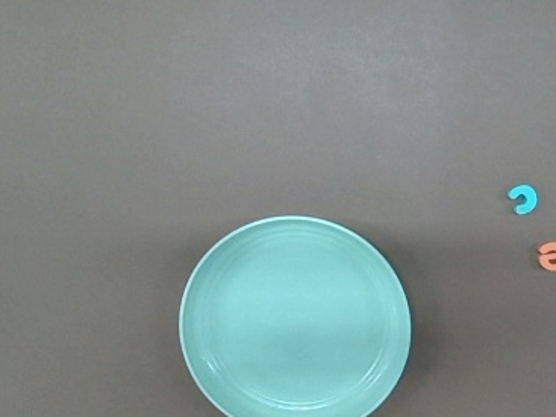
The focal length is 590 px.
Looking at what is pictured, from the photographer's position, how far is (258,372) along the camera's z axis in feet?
1.725

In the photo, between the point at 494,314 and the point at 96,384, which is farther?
the point at 96,384

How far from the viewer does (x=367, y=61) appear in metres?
0.489

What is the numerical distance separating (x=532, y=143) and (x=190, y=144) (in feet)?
0.950

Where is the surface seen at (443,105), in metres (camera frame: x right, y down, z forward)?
(0.138, -0.086, 0.484)

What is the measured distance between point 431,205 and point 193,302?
0.220m

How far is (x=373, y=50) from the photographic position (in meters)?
0.488

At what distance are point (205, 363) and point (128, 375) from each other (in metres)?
0.081

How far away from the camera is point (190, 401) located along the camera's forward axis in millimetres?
544

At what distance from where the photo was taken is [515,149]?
0.480 m

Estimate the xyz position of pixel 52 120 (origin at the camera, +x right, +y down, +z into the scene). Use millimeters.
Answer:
(-189, -73, 530)

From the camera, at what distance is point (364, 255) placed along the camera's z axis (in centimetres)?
49.4

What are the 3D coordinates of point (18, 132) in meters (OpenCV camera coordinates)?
(-0.218, -0.063, 0.535)

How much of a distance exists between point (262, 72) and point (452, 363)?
30.2 centimetres

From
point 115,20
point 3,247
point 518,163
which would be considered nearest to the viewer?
point 518,163

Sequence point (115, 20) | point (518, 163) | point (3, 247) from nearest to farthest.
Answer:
1. point (518, 163)
2. point (115, 20)
3. point (3, 247)

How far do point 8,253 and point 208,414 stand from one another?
0.228 meters

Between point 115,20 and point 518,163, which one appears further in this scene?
point 115,20

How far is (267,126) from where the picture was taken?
0.506 metres

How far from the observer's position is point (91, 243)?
53.9cm

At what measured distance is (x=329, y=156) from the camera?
19.78 inches

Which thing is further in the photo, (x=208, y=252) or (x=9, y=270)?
(x=9, y=270)

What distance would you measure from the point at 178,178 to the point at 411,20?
235 millimetres
